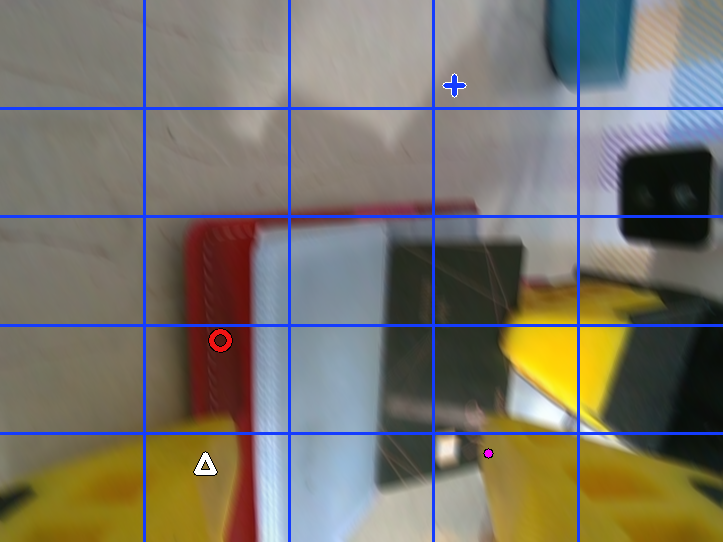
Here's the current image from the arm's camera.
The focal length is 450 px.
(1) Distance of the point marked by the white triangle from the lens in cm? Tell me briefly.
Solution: 7.5 centimeters.
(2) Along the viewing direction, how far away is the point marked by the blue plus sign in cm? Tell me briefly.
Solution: Around 19.2 centimeters.
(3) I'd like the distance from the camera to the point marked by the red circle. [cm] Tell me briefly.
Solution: Roughly 9.2 centimeters from the viewpoint.
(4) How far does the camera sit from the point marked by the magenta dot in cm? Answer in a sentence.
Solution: The camera is 8.9 centimeters from the point marked by the magenta dot.
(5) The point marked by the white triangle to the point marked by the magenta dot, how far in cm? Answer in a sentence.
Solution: That's roughly 5.5 centimeters.
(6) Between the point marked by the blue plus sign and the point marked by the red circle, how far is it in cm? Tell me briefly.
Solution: Best guess: 15.6 centimeters.
